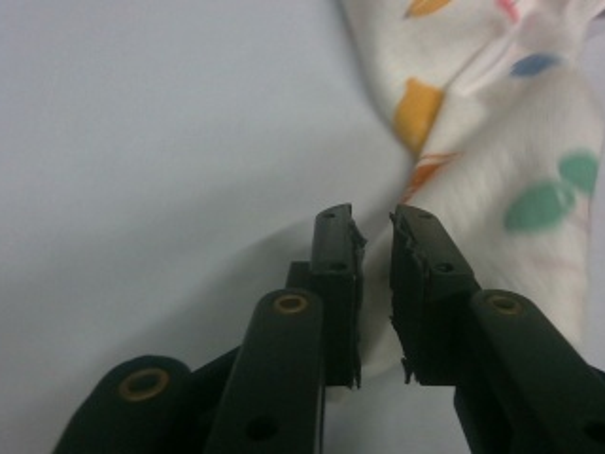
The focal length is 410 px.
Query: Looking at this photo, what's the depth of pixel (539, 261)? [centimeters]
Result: 10.5 cm.
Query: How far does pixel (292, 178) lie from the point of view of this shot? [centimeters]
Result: 13.6 cm.
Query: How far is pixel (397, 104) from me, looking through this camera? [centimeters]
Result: 14.7 cm.
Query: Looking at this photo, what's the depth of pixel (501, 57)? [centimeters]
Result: 15.7 cm.
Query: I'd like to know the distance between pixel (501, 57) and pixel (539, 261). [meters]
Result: 0.094 m.
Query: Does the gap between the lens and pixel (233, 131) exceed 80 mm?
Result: Yes.
